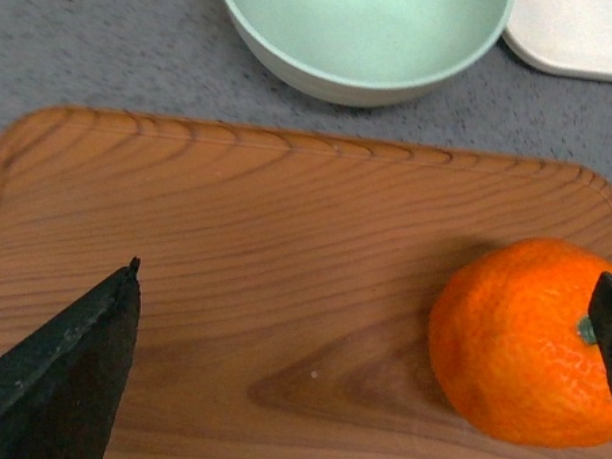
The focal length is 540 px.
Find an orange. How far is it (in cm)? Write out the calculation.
Location: (516, 367)
Opposite edges: (517, 443), (538, 238)
Size in the image = sqrt((538 - 517)**2 + (443 - 238)**2) = 206 px
Real size ~ 6.8 cm
Depth = focal length * real size / size in the image = 540 * 6.8 / 206 = 17.8 cm
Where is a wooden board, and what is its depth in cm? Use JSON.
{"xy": [299, 252], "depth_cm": 23.7}
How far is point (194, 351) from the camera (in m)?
0.217
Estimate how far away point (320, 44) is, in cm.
27.9
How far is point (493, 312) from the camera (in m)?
0.173
